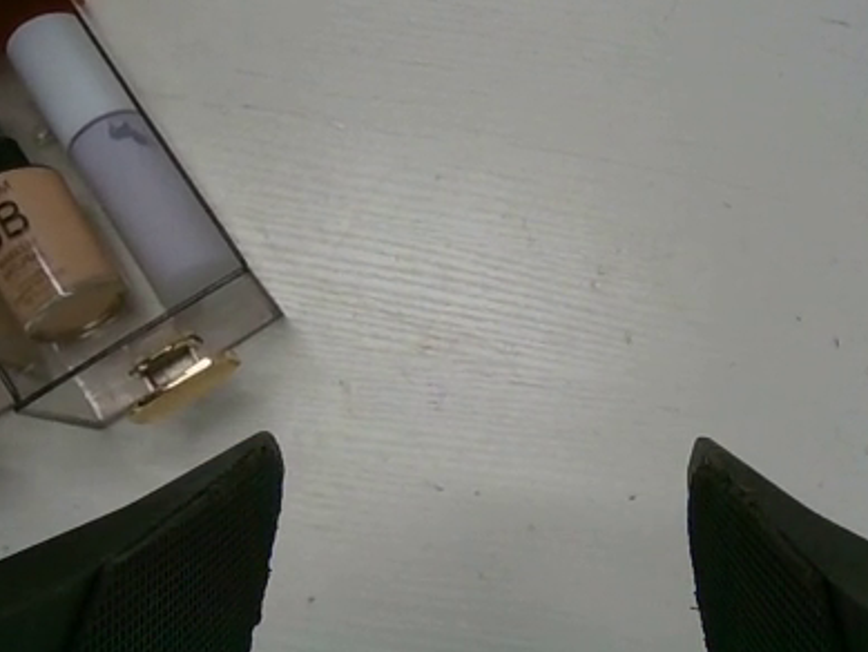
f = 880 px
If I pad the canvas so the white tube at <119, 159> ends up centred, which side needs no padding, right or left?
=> right
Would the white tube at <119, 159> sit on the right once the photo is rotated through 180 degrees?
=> yes
